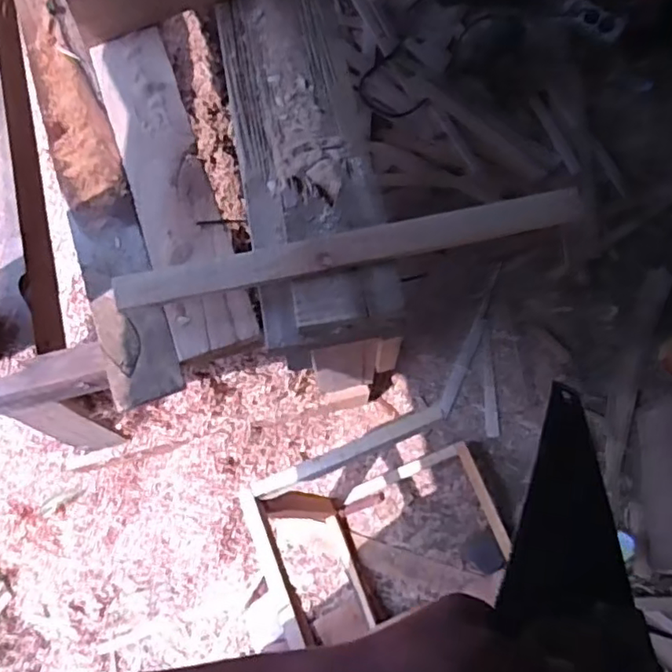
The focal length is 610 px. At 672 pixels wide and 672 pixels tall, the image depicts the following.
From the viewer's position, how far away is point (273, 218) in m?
0.713

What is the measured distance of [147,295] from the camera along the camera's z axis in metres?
0.640

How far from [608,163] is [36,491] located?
149.6 cm

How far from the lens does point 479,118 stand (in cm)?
145.6

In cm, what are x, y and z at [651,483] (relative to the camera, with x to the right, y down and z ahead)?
(62.8, 29.3, 123.4)

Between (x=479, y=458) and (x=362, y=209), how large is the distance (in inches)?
31.98

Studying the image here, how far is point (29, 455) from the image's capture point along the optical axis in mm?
1303

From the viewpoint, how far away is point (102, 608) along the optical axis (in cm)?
137.0

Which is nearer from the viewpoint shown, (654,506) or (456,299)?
(654,506)

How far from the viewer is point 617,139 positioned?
157.2 centimetres

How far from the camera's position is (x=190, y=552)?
129.7 centimetres

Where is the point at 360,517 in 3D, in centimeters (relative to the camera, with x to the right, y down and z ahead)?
(5.3, 39.2, 132.2)

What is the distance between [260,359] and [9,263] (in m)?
0.470

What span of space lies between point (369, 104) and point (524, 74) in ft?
1.261

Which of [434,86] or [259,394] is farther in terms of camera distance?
[434,86]

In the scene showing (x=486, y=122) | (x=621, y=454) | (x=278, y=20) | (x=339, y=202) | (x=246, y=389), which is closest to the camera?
(x=339, y=202)

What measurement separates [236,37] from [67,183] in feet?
0.952

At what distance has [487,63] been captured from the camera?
1.529 meters

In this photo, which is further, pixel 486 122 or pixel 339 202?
pixel 486 122

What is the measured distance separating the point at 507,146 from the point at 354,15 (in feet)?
1.793

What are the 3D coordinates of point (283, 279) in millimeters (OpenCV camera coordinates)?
(-56, -61, 658)

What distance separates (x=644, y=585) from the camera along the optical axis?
122.5 cm

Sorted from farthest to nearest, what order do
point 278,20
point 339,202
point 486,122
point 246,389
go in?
point 486,122 → point 246,389 → point 278,20 → point 339,202
